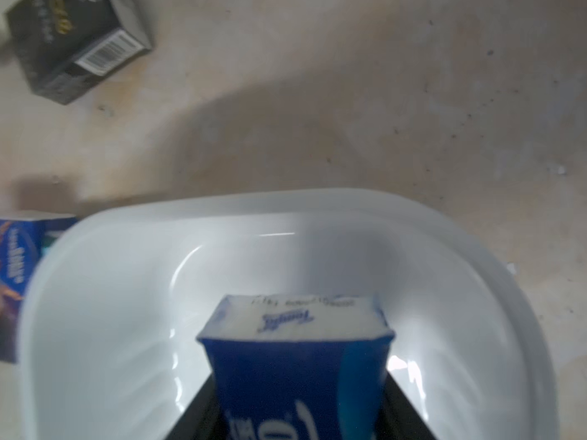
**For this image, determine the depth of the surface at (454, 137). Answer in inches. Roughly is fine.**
about 5 in

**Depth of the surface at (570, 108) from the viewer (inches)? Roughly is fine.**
about 5 in

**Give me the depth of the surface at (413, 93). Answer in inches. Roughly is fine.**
about 5 in

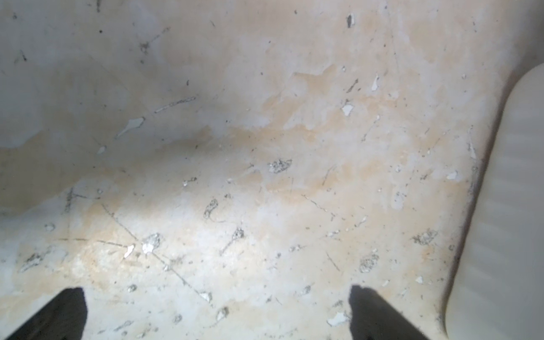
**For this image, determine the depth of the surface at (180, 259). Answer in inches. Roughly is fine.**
about 6 in

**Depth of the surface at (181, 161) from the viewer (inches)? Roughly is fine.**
about 5 in

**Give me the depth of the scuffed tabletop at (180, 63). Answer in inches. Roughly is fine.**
about 5 in

